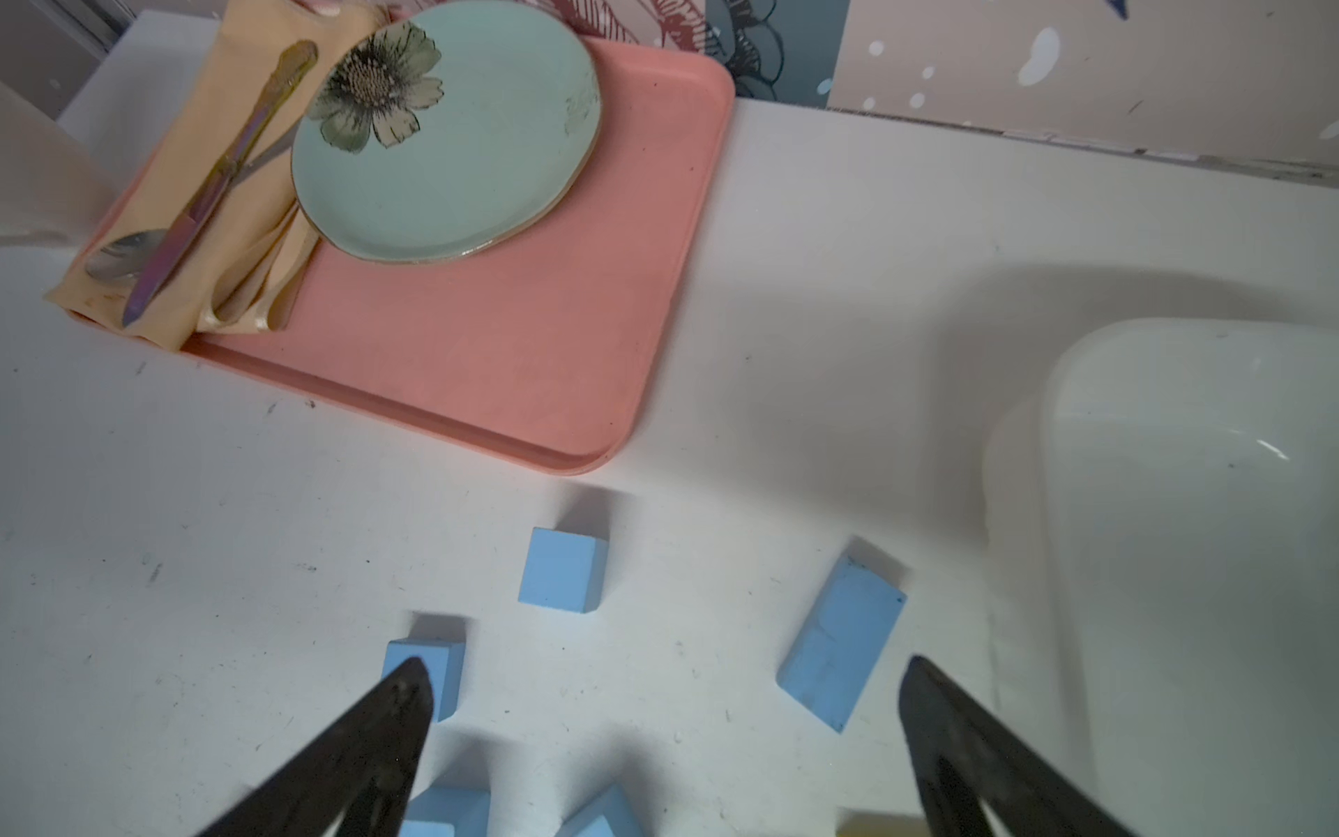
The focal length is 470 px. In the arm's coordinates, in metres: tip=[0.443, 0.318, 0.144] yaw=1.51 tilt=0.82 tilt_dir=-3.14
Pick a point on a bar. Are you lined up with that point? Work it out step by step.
Bar: pixel (840, 637)
Where the gripper would land if it went straight down: (689, 635)
Offset right in the picture ≈ 0.063 m
Offset up in the picture ≈ 0.000 m
Picture right, in the arm's axes = (cos(yaw), sin(yaw)) = (cos(1.51), sin(1.51)) = (0.061, 0.998)
Picture up, in the arm's axes = (-sin(yaw), cos(yaw)) = (-0.998, 0.061)
Move = offset right × picture right + offset up × picture up = 0.063 × (0.061, 0.998) + 0.000 × (-0.998, 0.061) = (0.004, 0.063) m
Target = tip + move = (0.443, 0.318) + (0.004, 0.063) = (0.447, 0.381) m
Length of the move = √(0.004² + 0.063²) = 0.063 m
Lined up (within 0.02 m)? 0.063 ≥ 0.02, so no
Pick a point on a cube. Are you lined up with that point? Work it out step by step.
Cube: pixel (562, 568)
Where the gripper would land if it went straight down: (689, 635)
Offset right in the picture ≈ -0.054 m
Offset up in the picture ≈ 0.026 m
Picture right, in the arm's axes = (cos(yaw), sin(yaw)) = (cos(1.51), sin(1.51)) = (0.061, 0.998)
Picture up, in the arm's axes = (-sin(yaw), cos(yaw)) = (-0.998, 0.061)
Move = offset right × picture right + offset up × picture up = -0.054 × (0.061, 0.998) + 0.026 × (-0.998, 0.061) = (-0.029, -0.052) m
Target = tip + move = (0.443, 0.318) + (-0.029, -0.052) = (0.414, 0.266) m
Length of the move = √((-0.029)² + (-0.052)²) = 0.060 m
Lined up (within 0.02 m)? 0.060 ≥ 0.02, so no
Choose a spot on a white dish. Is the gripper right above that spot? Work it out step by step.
White dish: pixel (1173, 506)
Where the gripper would land if it went straight down: (689, 635)
Offset right in the picture ≈ 0.223 m
Offset up in the picture ≈ 0.052 m
Picture right, in the arm's axes = (cos(yaw), sin(yaw)) = (cos(1.51), sin(1.51)) = (0.061, 0.998)
Picture up, in the arm's axes = (-sin(yaw), cos(yaw)) = (-0.998, 0.061)
Move = offset right × picture right + offset up × picture up = 0.223 × (0.061, 0.998) + 0.052 × (-0.998, 0.061) = (-0.038, 0.226) m
Target = tip + move = (0.443, 0.318) + (-0.038, 0.226) = (0.405, 0.544) m
Length of the move = √((-0.038)² + 0.226²) = 0.229 m
Lined up (within 0.02 m)? 0.229 ≥ 0.02, so no
